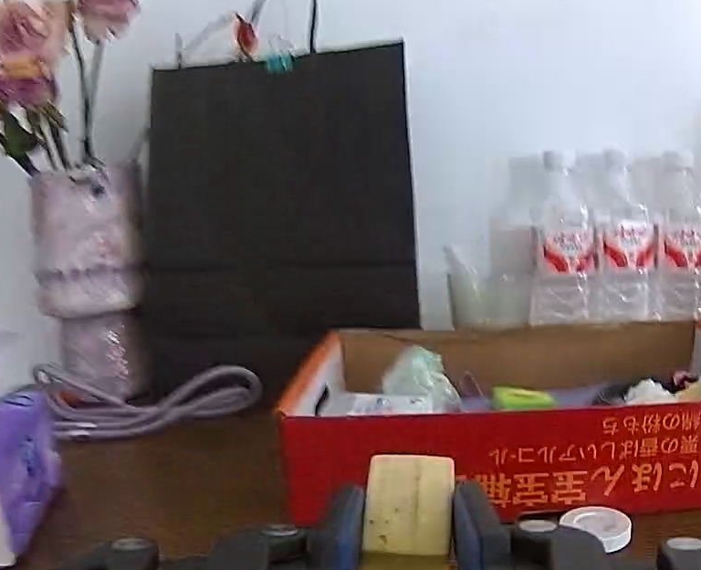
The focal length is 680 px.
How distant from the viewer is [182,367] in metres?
0.64

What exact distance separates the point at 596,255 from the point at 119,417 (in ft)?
1.58

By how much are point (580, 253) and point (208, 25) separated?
1.528 feet

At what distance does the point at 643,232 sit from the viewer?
2.076 feet

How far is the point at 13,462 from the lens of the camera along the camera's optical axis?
363 millimetres

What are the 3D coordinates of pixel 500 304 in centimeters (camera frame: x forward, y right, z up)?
(67.2, 15.0, -1.9)

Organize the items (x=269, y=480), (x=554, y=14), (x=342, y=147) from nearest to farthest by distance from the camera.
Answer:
(x=269, y=480), (x=342, y=147), (x=554, y=14)

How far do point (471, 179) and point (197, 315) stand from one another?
12.22 inches

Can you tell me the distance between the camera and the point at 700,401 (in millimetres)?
341

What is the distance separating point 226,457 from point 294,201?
0.24 m

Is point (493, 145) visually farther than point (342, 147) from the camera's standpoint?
Yes

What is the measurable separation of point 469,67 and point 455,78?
19 mm

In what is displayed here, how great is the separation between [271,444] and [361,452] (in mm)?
179

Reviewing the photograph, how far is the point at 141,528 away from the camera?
1.283ft

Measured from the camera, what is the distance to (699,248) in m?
0.62

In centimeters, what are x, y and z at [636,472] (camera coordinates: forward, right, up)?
(35.3, 16.2, -10.6)

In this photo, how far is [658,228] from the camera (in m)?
0.64

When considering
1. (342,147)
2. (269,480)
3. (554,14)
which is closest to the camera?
(269,480)

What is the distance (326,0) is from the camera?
2.267ft

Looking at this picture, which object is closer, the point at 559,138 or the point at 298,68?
the point at 298,68

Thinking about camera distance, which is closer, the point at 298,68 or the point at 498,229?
the point at 298,68

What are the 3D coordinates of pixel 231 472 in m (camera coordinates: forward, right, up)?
(0.478, -0.088, -0.135)

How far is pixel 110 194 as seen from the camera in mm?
643
